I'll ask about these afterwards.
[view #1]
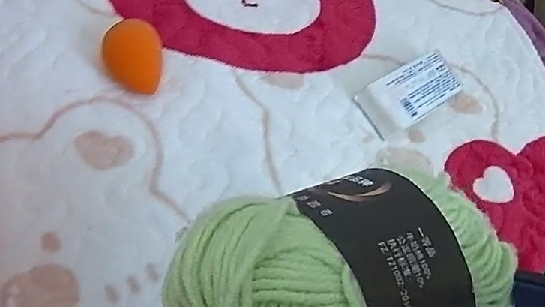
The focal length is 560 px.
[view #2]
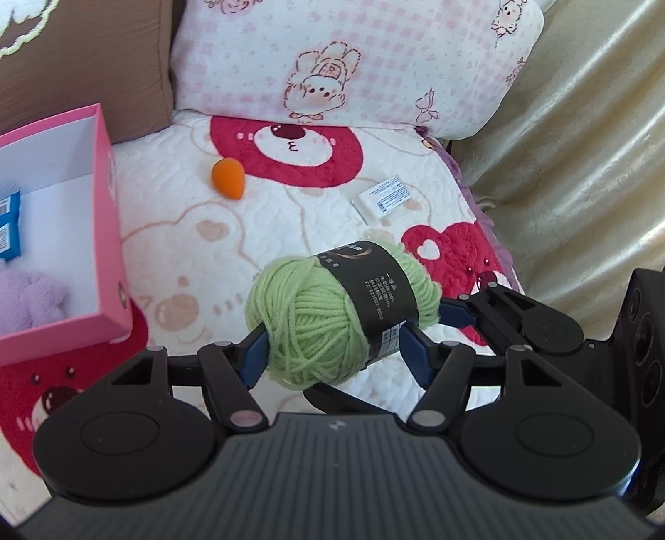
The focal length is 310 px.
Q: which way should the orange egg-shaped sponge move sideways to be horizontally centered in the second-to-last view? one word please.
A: right
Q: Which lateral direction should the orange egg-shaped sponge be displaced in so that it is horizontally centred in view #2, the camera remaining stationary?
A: right
